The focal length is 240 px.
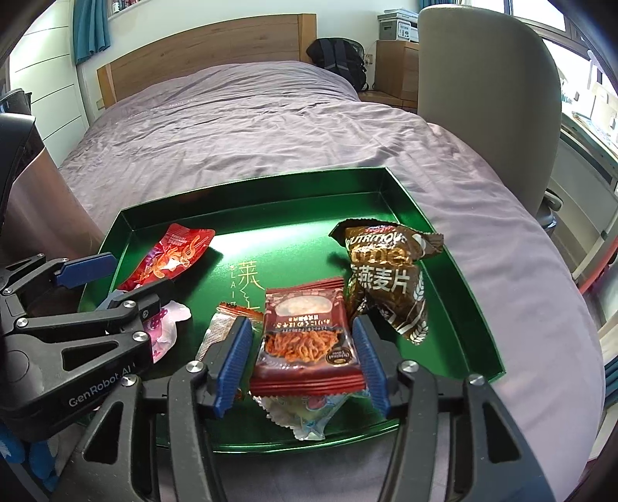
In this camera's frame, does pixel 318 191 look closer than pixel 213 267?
No

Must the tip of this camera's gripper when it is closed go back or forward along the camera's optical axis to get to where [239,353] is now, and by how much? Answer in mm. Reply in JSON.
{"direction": "back", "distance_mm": 35}

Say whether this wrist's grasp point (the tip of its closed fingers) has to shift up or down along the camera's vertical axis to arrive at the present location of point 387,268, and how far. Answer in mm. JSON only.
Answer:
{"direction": "up", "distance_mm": 31}

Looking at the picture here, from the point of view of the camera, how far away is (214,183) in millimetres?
260

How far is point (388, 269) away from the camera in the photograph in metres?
0.126

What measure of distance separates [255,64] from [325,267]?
1.258 metres

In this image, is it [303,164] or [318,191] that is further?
[303,164]

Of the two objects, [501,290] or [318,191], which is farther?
[318,191]

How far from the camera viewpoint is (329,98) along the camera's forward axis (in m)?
0.658

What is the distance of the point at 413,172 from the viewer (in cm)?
27.0

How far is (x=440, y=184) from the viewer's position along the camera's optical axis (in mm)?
257

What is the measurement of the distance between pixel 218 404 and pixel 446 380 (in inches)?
3.21

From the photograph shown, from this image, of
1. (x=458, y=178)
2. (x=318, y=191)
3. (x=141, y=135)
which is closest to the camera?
(x=318, y=191)

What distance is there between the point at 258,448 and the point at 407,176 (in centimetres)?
30.3

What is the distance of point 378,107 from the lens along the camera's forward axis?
0.451 metres

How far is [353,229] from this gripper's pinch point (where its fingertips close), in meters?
0.077

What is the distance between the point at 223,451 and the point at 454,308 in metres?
0.170

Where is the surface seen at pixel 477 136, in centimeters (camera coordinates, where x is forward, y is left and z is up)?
(33.4, -35.4, 24.7)

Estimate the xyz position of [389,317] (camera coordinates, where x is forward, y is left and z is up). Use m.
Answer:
(0.128, -0.051, -0.034)

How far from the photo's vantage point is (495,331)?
133 mm

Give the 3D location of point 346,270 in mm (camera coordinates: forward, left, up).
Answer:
(182, -34, -9)

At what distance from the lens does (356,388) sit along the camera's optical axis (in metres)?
0.091

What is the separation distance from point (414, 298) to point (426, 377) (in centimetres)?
5.9

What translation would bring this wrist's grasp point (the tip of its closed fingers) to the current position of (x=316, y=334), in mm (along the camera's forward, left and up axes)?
(-20, -6, 0)

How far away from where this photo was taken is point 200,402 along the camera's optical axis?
6.1cm

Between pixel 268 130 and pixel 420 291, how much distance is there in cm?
39.3

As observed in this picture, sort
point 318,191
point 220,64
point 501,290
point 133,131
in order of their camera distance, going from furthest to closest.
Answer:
point 220,64 → point 133,131 → point 318,191 → point 501,290
